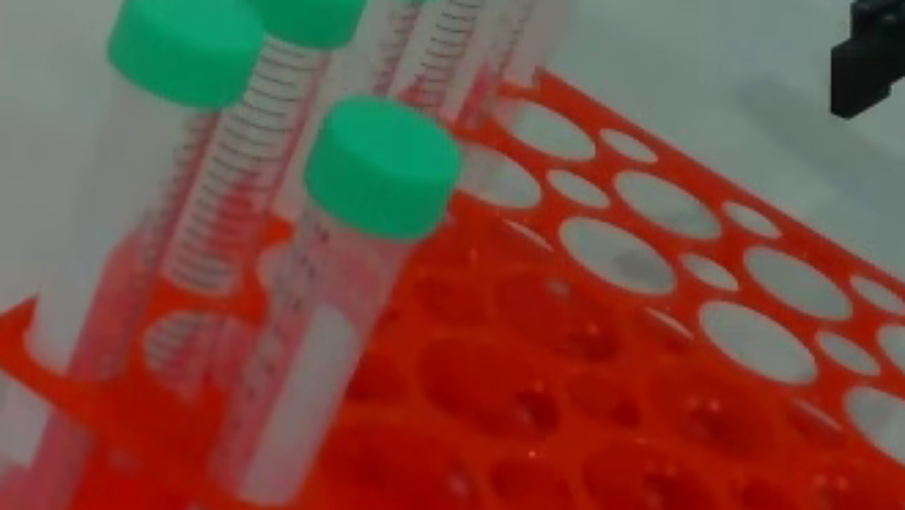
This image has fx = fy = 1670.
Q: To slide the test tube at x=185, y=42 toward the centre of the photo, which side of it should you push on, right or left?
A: left
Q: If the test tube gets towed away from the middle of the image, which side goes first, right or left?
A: left
